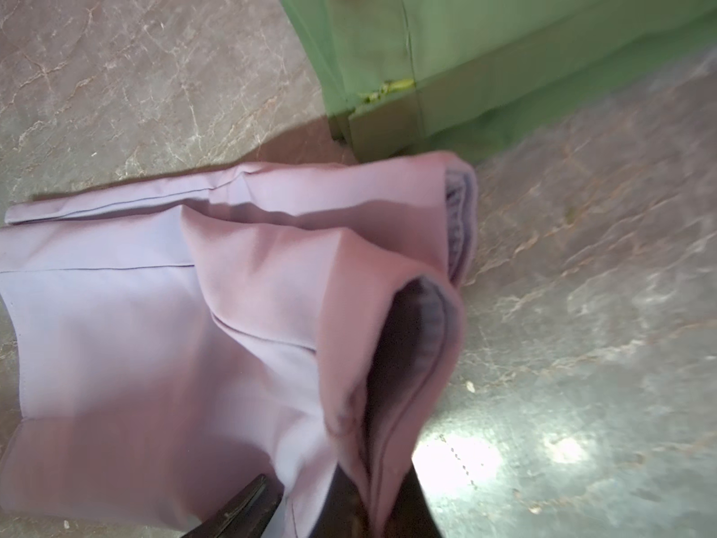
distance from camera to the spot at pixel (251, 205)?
Close to 18.7 cm.
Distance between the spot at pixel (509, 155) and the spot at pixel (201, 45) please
Approximately 22.5 cm.
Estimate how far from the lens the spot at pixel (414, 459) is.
Close to 17.8 cm.
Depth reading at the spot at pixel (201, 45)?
Its depth is about 22.0 cm.
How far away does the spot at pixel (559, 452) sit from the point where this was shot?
15.4 cm or so.
